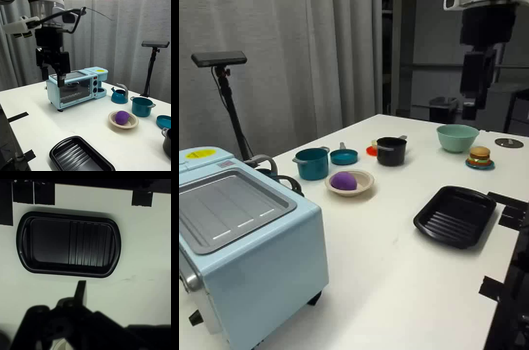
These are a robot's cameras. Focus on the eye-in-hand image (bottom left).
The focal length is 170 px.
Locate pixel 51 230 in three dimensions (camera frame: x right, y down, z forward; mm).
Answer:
(-87, -87, 456)

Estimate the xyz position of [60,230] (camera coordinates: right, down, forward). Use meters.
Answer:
(-0.064, -0.086, 0.454)

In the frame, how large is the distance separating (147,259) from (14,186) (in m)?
0.384

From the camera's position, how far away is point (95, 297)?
1.660 feet

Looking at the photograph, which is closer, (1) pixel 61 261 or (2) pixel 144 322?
(1) pixel 61 261

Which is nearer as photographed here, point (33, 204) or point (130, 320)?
point (33, 204)

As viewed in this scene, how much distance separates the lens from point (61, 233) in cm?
45.7

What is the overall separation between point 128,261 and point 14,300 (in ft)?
1.135

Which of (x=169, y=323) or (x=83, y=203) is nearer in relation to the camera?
(x=83, y=203)

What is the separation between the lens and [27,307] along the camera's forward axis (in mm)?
528

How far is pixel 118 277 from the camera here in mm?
486

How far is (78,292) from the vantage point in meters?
0.134

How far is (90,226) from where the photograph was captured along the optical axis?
1.461 feet

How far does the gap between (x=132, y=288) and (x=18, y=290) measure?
1.072ft

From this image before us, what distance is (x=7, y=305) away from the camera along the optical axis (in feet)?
1.738

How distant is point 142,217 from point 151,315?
0.291 meters

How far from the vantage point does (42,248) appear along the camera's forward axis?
1.552 ft

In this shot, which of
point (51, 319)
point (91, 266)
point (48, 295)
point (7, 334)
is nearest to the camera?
point (51, 319)

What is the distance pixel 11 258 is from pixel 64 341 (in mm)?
279

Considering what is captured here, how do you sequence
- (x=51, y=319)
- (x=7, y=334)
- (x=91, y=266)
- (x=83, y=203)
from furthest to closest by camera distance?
(x=7, y=334) → (x=91, y=266) → (x=83, y=203) → (x=51, y=319)

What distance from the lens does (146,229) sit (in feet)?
1.456

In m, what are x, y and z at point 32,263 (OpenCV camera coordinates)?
(-0.140, -0.002, 0.475)

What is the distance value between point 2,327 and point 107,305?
1.080 ft
